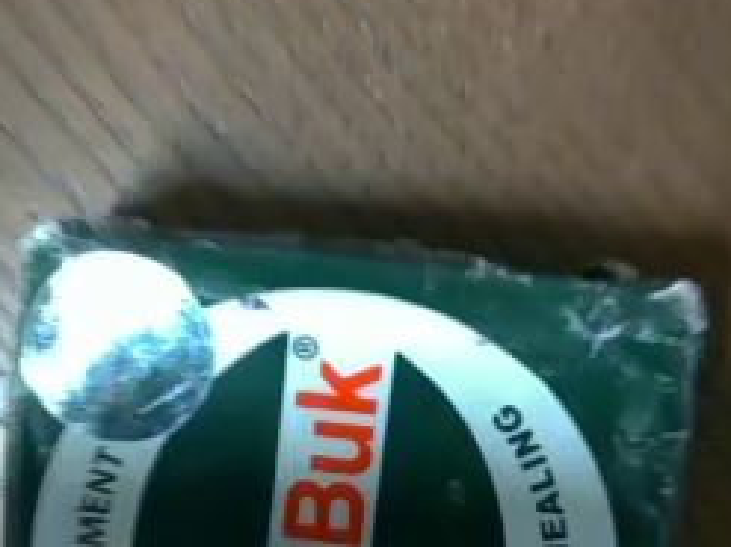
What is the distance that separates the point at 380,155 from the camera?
109mm

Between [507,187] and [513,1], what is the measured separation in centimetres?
2.0

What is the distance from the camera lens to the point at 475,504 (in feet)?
0.290

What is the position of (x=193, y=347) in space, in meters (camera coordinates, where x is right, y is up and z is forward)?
(-0.016, -0.007, 0.087)

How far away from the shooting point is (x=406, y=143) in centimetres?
10.9

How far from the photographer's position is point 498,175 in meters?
0.109

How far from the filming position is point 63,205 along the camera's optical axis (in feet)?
0.360

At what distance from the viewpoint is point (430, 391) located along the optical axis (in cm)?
8.7

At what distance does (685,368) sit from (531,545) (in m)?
0.021

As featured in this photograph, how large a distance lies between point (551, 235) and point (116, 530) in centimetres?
5.7

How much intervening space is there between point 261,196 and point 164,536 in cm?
4.0

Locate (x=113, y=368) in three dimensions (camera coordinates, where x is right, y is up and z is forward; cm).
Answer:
(-2.3, -0.9, 8.7)

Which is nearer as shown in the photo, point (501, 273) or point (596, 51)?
point (501, 273)

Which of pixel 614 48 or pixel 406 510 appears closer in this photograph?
pixel 406 510

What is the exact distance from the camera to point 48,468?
88 millimetres

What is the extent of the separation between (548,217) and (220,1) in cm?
4.4

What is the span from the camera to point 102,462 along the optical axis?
0.088 meters

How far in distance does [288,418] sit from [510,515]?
2.2cm

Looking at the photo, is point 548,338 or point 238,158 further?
point 238,158

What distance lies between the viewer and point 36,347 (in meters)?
0.088

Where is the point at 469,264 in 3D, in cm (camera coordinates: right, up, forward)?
(0.9, 0.1, 8.8)
